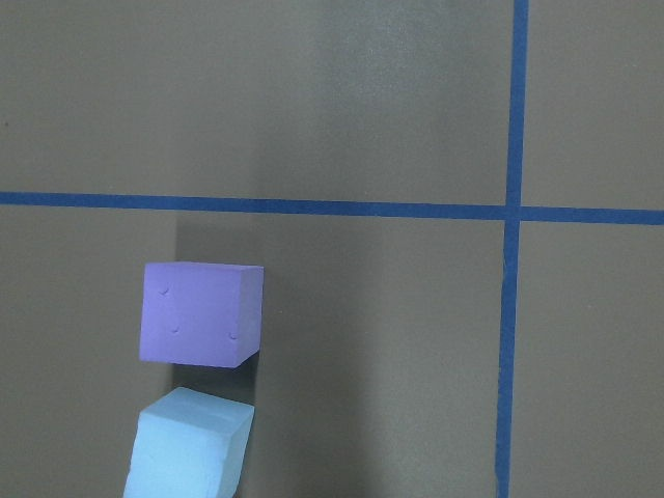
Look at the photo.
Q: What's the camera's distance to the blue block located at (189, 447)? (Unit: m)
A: about 0.291 m
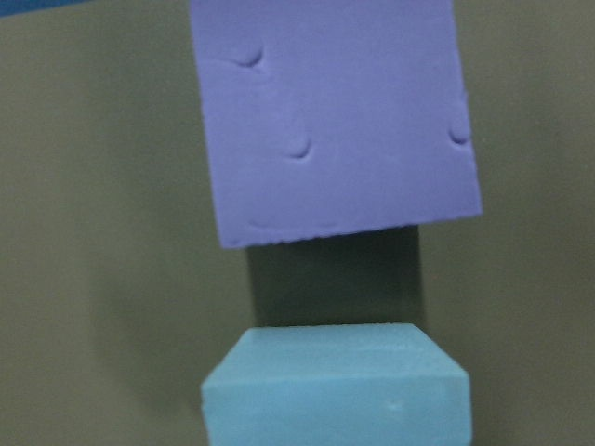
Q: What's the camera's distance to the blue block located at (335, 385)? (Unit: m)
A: about 0.096 m
